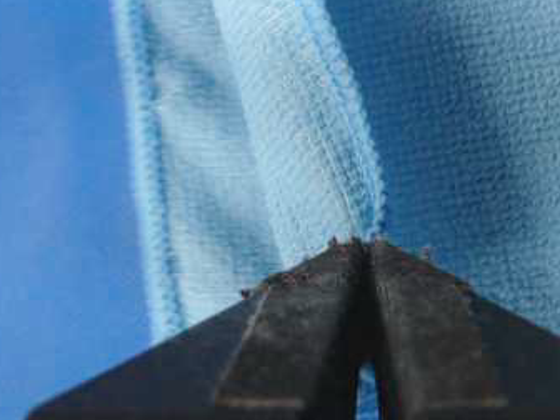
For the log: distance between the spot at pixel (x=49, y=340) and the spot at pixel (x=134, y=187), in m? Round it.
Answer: 0.03 meters
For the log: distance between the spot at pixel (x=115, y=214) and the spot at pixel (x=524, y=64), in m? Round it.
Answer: 0.08 meters
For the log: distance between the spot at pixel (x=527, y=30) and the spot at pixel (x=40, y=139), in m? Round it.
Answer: 0.09 meters
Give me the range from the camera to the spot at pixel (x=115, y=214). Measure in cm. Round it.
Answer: 20 centimeters
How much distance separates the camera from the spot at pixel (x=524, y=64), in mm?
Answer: 184 millimeters
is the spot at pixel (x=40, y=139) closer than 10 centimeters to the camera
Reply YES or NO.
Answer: NO
